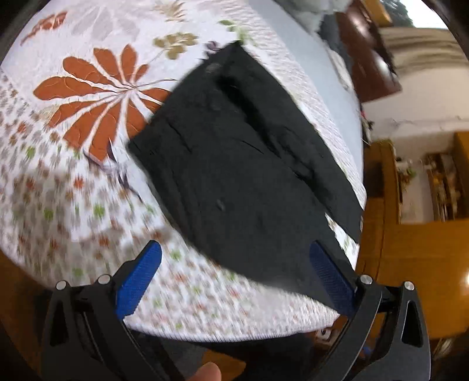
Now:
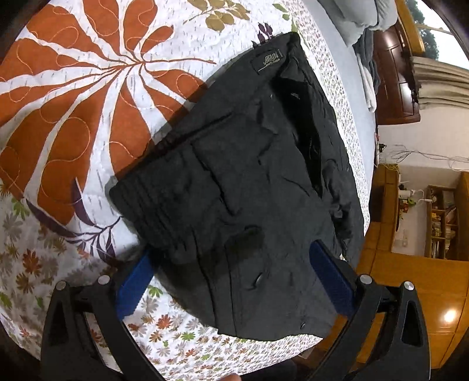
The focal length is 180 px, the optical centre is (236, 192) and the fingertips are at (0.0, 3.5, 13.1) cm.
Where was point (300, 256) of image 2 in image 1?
[266, 202]
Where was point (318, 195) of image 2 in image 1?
[275, 154]
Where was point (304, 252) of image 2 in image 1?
[269, 200]
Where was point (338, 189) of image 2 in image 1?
[296, 150]
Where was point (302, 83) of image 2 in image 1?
[240, 76]
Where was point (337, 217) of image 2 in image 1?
[304, 175]
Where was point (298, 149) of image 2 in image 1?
[246, 122]
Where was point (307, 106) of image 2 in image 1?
[244, 91]
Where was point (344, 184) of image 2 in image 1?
[305, 147]
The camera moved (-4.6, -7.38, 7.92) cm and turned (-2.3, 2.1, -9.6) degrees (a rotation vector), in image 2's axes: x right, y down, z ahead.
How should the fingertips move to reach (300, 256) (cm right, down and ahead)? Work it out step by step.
In image 1: (266, 202)
Lens distortion: too large to triangulate
Depth ≈ 20.6 cm
Right of the camera ≈ 8.1 cm
Down from the camera ≈ 8.0 cm
Offset = (right, down, depth) − fingertips = (8.1, 8.0, 20.6) − (0.0, 3.5, 13.1) = (8.1, 4.5, 7.5) cm
Between the fingers? no
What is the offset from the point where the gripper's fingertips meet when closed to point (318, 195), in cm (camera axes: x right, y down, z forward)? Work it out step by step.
In image 1: (275, 154)
Lens distortion: too large to triangulate
Depth ≈ 23.8 cm
Right of the camera ≈ 11.8 cm
Down from the camera ≈ 0.4 cm
Offset = (right, down, depth) − fingertips = (11.8, 0.4, 23.8) − (0.0, 3.5, 13.1) = (11.8, -3.1, 10.7) cm
Between the fingers? no
